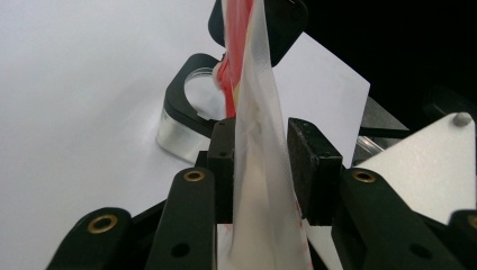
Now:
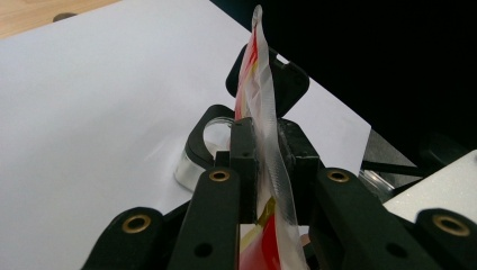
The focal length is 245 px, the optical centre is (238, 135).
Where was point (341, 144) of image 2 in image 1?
[339, 103]
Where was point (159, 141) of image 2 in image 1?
[136, 102]
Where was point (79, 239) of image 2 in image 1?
[46, 215]
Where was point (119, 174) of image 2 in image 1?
[91, 141]
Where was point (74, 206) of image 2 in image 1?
[38, 178]
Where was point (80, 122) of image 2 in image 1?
[38, 82]
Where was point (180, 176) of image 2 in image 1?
[162, 139]
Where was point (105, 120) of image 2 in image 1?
[69, 81]
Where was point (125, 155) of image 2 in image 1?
[96, 120]
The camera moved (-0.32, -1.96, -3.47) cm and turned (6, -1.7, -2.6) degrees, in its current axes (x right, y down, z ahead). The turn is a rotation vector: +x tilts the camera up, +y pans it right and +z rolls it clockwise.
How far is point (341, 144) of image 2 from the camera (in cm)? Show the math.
In image 1: (339, 103)
Lens distortion: small
With the camera's turn undone = (339, 103) rotated by (-6, 1.7, 2.6) degrees = (348, 133)
Shift in y = 133 - 144 = -11 px
Pixels from centre = 133 - 135 = -2 px
Depth = (focal length × move down - pixels from centre × move ahead) / shift = (245 × (-1.96) - (-2) × (-3.47)) / (-11) = (-480.2 - 6.94) / (-11) = -487.14 / (-11) = 44.3 cm
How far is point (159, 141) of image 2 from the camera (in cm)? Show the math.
In image 1: (136, 102)
Lens distortion: small
With the camera's turn undone = (136, 102) rotated by (-6, 1.7, 2.6) degrees = (146, 124)
Shift in y = 124 - 141 = -17 px
Pixels from centre = 124 - 135 = -11 px
Depth = (focal length × move down - pixels from centre × move ahead) / shift = (245 × (-1.96) - (-11) × (-3.47)) / (-17) = (-480.2 - 38.17) / (-17) = -518.37 / (-17) = 30.5 cm
